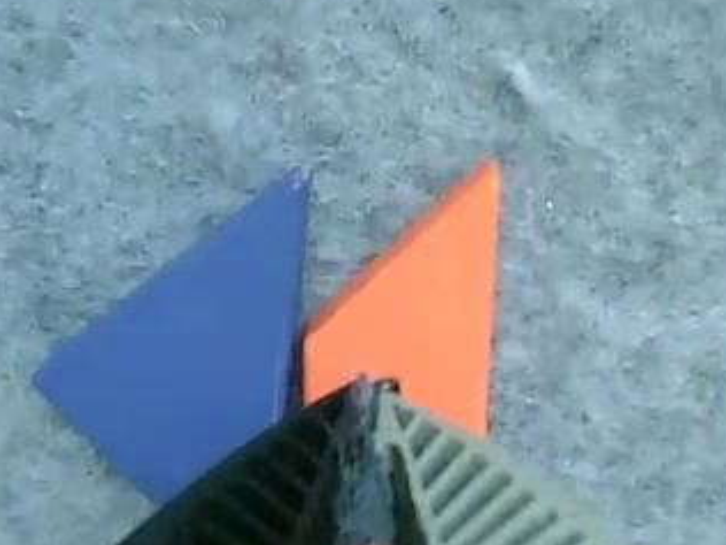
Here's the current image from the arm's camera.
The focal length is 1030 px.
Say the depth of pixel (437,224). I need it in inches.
5.3 inches
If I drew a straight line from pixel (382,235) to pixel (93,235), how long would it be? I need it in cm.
3.9 centimetres
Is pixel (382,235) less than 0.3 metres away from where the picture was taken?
yes
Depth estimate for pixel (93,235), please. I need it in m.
0.142 metres
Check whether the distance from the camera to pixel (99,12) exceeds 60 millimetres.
yes
